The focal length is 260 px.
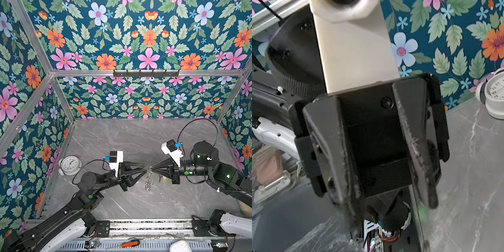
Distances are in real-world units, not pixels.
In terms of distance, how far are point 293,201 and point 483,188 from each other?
0.532 m

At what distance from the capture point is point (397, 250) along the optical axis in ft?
1.600

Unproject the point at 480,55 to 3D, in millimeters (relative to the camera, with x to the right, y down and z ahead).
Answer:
(290, -185, 696)

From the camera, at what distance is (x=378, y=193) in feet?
0.596

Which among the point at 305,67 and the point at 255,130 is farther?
the point at 255,130

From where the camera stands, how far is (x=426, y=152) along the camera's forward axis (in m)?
0.125

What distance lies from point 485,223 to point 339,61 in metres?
0.393

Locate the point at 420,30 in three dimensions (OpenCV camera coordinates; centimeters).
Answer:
(11.3, -22.6, 66.1)

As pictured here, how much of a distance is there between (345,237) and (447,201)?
0.238 metres

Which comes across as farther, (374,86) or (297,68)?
(297,68)

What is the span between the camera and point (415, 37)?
668 millimetres

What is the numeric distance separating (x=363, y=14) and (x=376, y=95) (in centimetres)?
4.5

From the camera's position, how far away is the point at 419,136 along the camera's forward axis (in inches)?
5.14

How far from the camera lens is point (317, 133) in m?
0.141

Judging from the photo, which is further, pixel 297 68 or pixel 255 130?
pixel 255 130

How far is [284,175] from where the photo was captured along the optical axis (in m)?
0.854

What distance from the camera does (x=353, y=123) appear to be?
17.4cm

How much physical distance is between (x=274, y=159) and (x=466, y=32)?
681 mm

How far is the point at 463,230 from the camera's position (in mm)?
452

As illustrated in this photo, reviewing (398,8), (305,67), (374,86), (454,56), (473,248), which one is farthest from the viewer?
(454,56)

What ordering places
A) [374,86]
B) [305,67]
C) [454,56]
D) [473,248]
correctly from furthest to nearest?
[454,56]
[473,248]
[305,67]
[374,86]

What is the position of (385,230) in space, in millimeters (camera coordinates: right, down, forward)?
(20, 193, 517)

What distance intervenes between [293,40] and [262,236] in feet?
2.132
